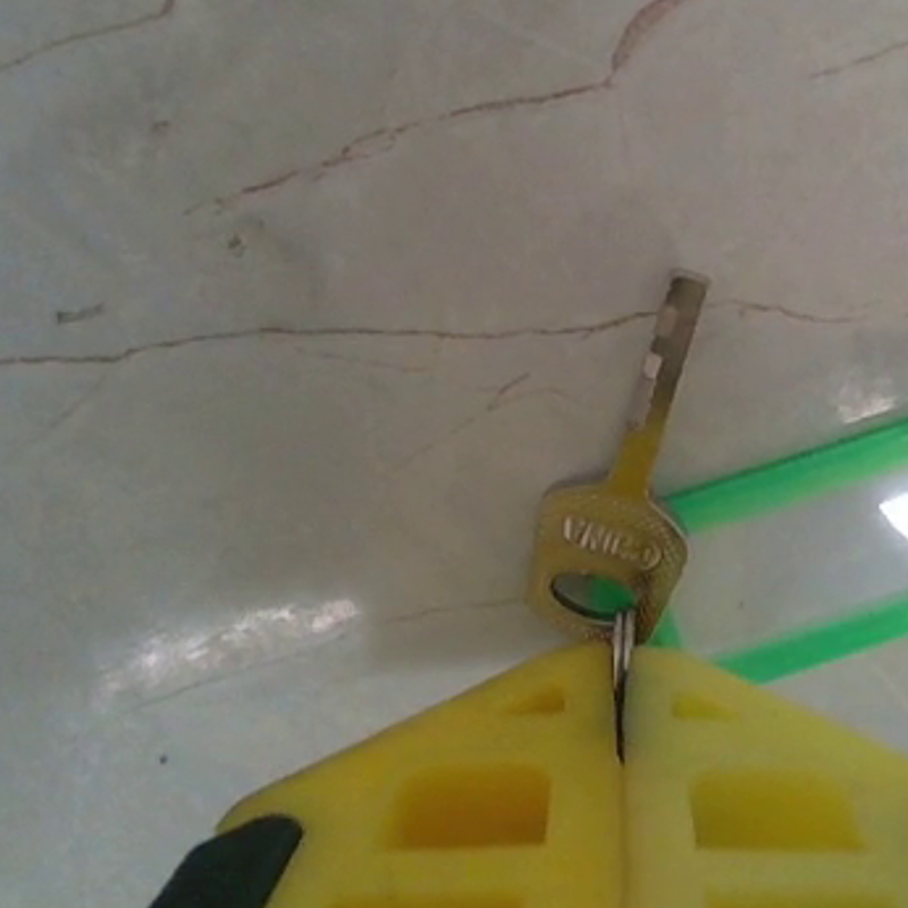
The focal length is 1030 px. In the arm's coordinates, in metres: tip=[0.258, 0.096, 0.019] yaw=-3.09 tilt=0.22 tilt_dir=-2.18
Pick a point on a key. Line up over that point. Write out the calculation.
Key: at (641, 471)
Where the gripper would land: (606, 653)
Error right in the picture: about 0.004 m
Error up in the picture: about 0.020 m
Picture right, in the arm's axes = (cos(yaw), sin(yaw)) = (cos(-3.09), sin(-3.09)) = (-0.999, -0.052)
Picture up, in the arm's axes = (-sin(yaw), cos(yaw)) = (0.052, -0.999)
Move = error right * picture right + error up * picture up = 0.004 * (-0.999, -0.052) + 0.020 * (0.052, -0.999) = (-0.003, -0.020) m
Target = tip + move = (0.258, 0.096) + (-0.003, -0.020) = (0.255, 0.076) m
Length of the move = sqrt((-0.003)^2 + (-0.020)^2) = 0.02022 m
Lined up before moving (within 0.02 m)? 0.02022 >= 0.02, so no
